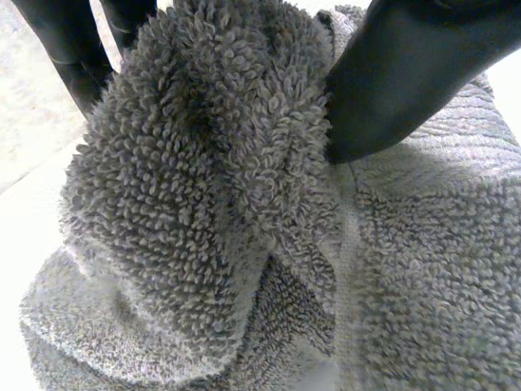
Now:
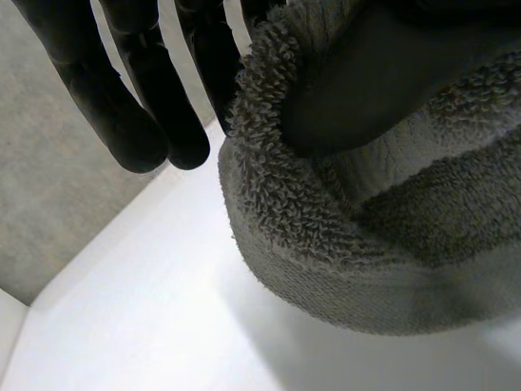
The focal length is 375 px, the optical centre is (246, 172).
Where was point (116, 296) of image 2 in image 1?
out of view
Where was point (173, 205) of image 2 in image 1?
[2, 249]
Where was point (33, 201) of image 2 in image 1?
out of view
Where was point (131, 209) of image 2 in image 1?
out of view
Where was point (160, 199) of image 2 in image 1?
out of view
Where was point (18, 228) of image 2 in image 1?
out of view
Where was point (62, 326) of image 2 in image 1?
out of view
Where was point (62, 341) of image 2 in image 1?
out of view
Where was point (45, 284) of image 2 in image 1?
out of view
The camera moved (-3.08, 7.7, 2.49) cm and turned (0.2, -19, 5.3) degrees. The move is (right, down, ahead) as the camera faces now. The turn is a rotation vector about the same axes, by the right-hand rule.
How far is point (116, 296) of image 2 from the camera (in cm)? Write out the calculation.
Match in image 1: out of view, so can't triangulate
Depth by eye ~ 45.6 cm
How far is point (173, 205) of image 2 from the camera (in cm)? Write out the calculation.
Match in image 1: (2, 249)
Lens distortion: small
With the camera's turn undone = (2, 249) rotated by (-0.2, 19, -5.3) degrees = (159, 254)
Disparity in y = 254 - 205 = 49 px
Pixels from centre = 254 - 172 = 82 px
Depth = (focal length * move down - pixels from centre * move ahead) / disparity = (375 * 7.7 - 82 * 2.49) / 49 = (2887.5 - 204.18) / 49 = 2683.32 / 49 = 54.8 cm
